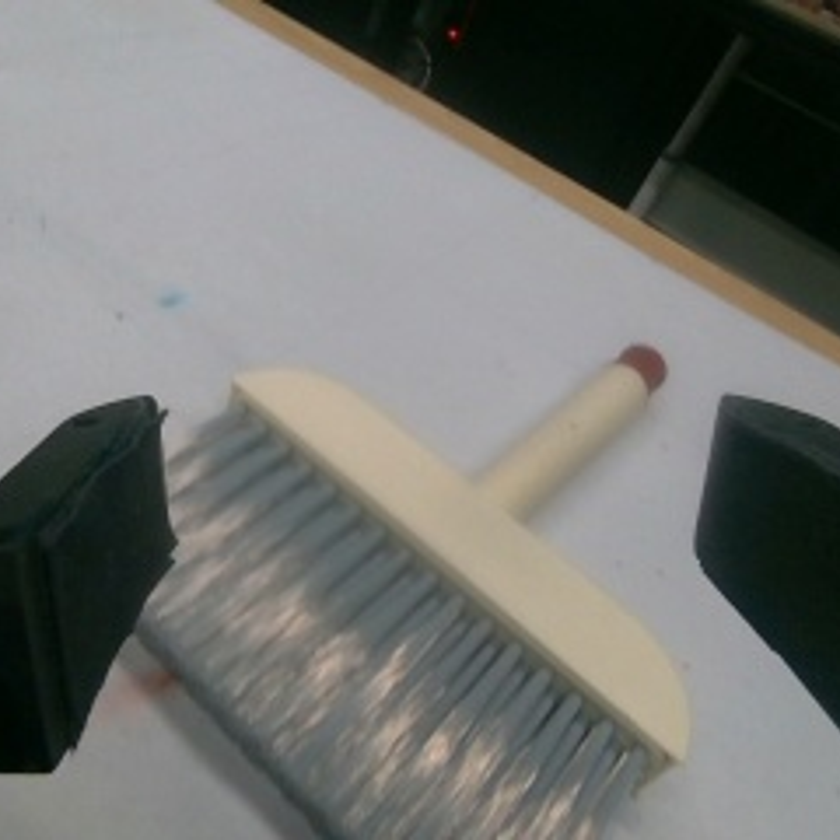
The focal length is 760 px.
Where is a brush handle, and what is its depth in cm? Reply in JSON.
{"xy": [593, 414], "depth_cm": 27.9}
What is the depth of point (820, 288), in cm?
152.4
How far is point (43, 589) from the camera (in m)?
0.07
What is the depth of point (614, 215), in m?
0.53
